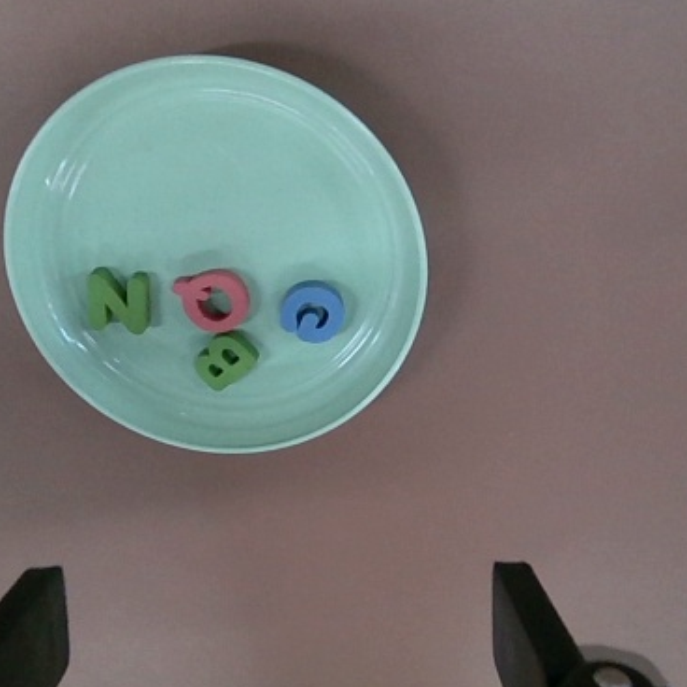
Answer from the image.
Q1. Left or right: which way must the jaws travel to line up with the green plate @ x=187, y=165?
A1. left

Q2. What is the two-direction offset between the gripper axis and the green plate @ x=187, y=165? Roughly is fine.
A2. left 5 centimeters; up 11 centimeters

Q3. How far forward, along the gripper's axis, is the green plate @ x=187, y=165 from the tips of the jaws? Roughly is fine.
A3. 19 centimeters

